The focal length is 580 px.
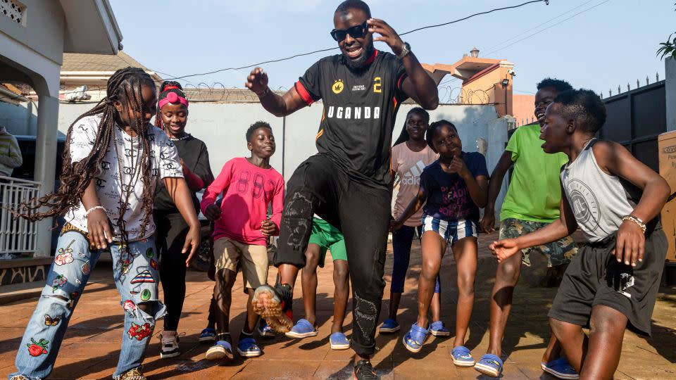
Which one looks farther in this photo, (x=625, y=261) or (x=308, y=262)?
(x=308, y=262)

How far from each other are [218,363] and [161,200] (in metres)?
1.27

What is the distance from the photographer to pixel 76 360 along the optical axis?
4.04 meters

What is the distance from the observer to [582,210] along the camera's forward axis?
3184 mm

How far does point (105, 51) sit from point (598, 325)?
33.2 ft

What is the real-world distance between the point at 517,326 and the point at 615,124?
594cm

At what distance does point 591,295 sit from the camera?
3.05 meters

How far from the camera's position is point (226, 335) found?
408cm

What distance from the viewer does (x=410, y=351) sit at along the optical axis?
170 inches

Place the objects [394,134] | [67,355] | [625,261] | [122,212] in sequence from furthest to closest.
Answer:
[394,134] > [67,355] > [122,212] > [625,261]

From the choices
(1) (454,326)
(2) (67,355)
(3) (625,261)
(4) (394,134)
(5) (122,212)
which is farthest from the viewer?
(4) (394,134)

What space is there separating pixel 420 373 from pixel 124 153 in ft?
7.59

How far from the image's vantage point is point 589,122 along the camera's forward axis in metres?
3.29

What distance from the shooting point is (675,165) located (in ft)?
23.1

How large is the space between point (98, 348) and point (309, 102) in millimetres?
2553

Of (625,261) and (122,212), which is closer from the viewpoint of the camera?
(625,261)

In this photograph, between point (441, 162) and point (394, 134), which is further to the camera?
point (394, 134)

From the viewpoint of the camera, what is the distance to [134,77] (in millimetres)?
3430

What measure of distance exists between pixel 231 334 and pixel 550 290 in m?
4.78

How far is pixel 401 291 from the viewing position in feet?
17.2

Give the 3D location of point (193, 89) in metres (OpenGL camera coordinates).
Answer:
(-5.72, 3.96, -22.73)

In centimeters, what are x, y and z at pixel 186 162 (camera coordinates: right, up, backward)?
(-125, 23, -473)

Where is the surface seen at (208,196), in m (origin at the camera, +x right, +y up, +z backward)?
(-1.00, -0.05, -4.44)
